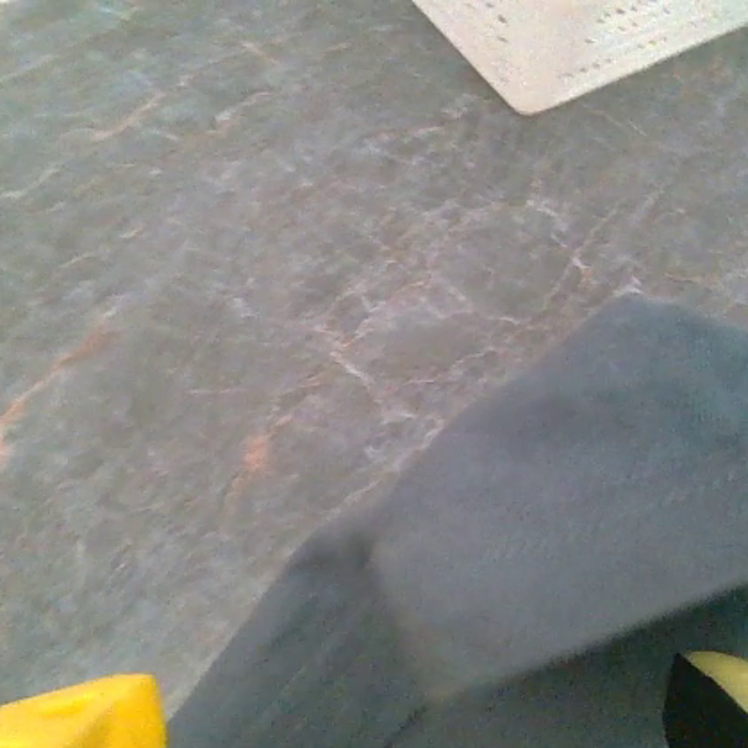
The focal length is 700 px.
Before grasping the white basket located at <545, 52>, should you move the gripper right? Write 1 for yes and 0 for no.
1
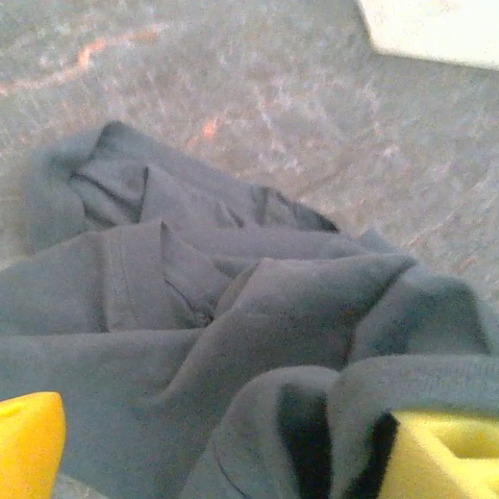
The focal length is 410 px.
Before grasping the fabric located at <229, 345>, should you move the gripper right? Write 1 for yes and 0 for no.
1
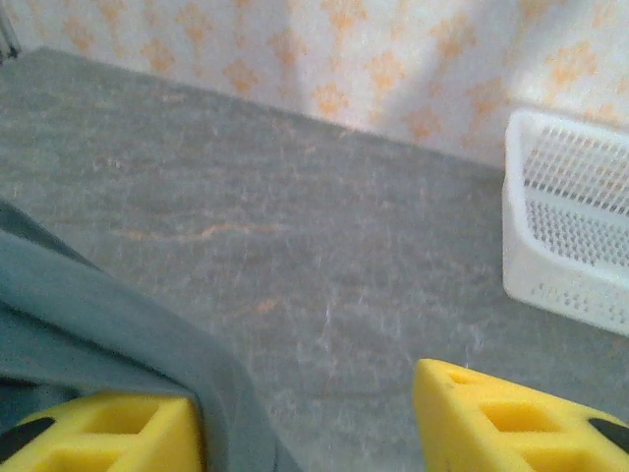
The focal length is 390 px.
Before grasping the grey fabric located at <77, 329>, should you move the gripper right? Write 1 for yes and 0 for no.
0
